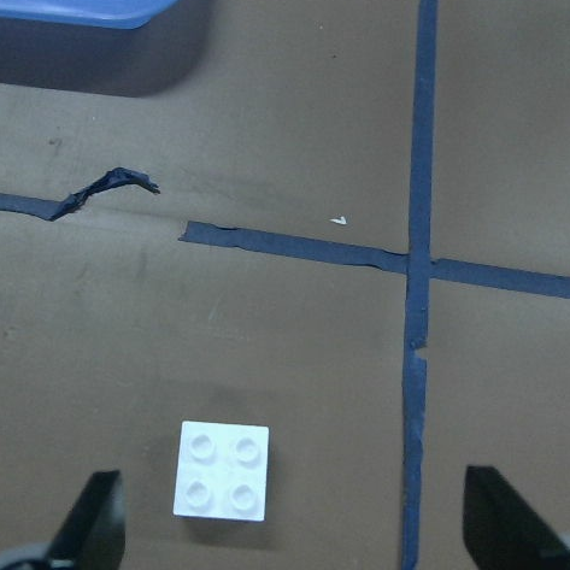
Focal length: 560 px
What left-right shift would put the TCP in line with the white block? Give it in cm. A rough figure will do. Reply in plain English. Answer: Lining my fingers up with the white block takes a sideways move of 2 cm to the left.
